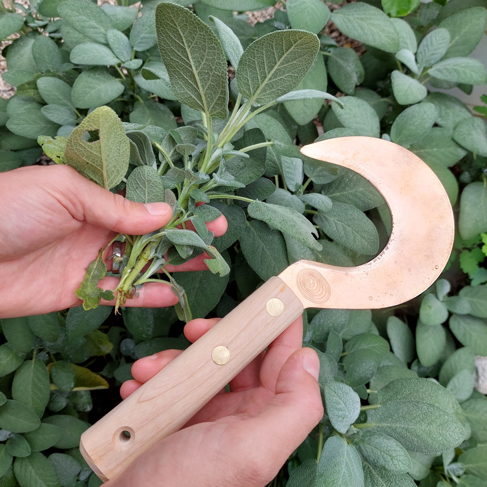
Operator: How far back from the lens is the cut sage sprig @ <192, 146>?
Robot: 11.5 in
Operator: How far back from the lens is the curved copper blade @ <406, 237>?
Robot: 13.1 in
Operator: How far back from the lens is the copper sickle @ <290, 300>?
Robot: 12.2 in
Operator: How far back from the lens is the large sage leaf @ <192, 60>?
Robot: 10.5 in
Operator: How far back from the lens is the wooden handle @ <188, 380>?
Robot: 11.6 in
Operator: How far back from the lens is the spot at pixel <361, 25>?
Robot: 16.7 in
